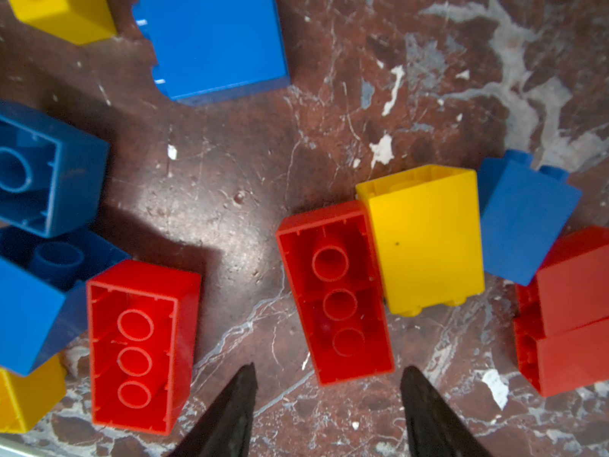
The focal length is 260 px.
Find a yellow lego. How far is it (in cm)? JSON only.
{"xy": [422, 203], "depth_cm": 7.7}
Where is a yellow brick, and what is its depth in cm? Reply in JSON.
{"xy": [79, 21], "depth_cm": 7.8}
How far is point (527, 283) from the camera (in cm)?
10.3
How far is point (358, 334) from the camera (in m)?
0.10
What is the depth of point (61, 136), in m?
0.08
